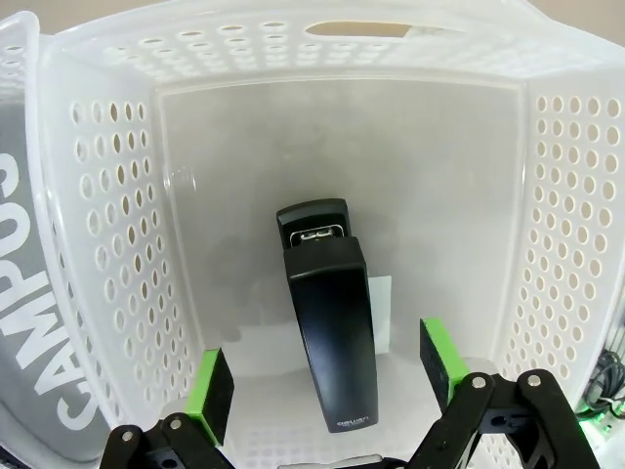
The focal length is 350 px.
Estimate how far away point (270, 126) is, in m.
0.155
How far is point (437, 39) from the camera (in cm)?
11.0
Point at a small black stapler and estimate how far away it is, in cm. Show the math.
Location: (327, 331)
Edge pixels: (297, 322), (370, 308)
Size in pixels = √((370 − 297)² + (322 − 308)²) = 74 px
True size ≈ 2.9 cm
Depth = focal length × true size ÷ size in pixels = 350 × 2.9 ÷ 74 = 13.7 cm
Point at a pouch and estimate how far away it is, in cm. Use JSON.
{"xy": [29, 293], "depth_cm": 14.2}
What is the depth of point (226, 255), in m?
0.170
